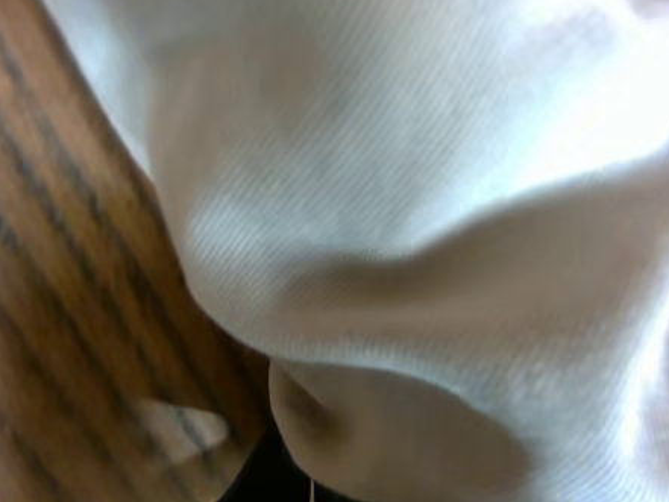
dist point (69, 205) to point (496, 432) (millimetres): 73
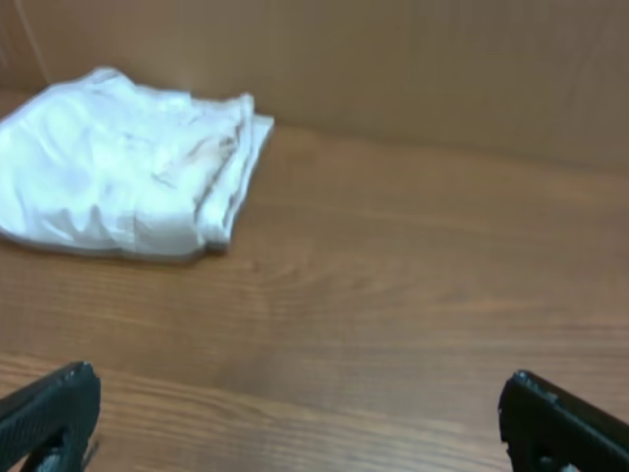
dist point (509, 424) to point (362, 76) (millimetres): 485
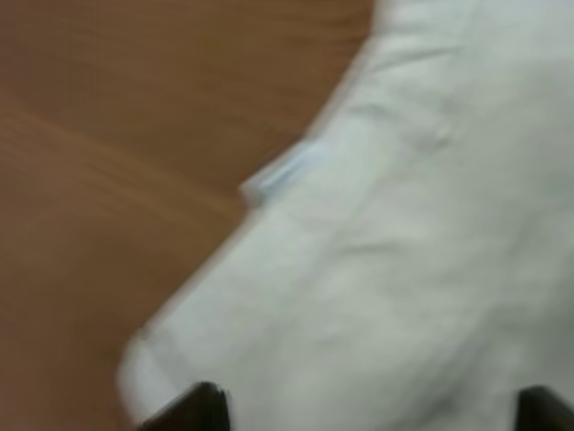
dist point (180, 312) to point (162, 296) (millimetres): 14
